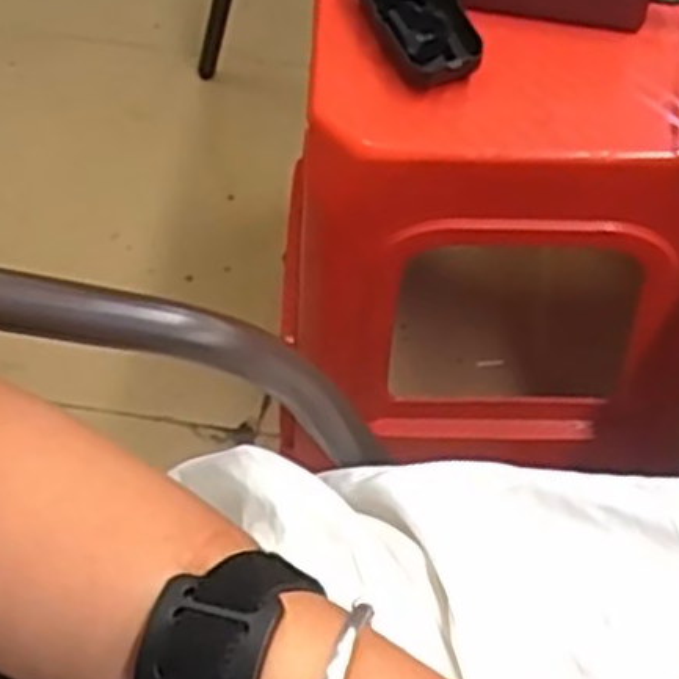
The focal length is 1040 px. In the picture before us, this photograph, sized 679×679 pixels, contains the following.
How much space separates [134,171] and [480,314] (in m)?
0.507

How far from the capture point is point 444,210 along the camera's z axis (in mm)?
681

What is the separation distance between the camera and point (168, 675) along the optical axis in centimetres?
28.9

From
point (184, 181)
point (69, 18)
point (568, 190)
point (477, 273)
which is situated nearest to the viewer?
point (568, 190)

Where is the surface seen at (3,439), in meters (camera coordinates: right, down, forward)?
(-0.101, 0.030, 0.326)

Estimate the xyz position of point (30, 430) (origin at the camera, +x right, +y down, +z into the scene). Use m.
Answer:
(-0.095, 0.028, 0.331)

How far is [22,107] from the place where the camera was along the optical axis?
1.377 m

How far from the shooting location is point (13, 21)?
151.2 cm

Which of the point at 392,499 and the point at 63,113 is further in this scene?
the point at 63,113

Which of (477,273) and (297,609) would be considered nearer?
(297,609)

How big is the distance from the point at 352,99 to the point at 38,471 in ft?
1.362

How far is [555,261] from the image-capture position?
1078 millimetres

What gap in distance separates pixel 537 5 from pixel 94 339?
1.375 ft

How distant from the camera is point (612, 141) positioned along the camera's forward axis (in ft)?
2.142

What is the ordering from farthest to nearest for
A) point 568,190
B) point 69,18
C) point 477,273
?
point 69,18 → point 477,273 → point 568,190

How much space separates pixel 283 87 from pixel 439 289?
44.5cm

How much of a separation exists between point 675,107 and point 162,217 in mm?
780

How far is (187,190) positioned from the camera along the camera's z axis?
1.300m

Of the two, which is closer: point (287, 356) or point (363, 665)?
point (363, 665)

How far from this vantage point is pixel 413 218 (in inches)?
27.04

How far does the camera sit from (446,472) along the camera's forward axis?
452 millimetres

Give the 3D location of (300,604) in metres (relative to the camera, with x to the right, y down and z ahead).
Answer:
(-0.011, 0.075, 0.299)

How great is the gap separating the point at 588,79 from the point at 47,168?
0.880m
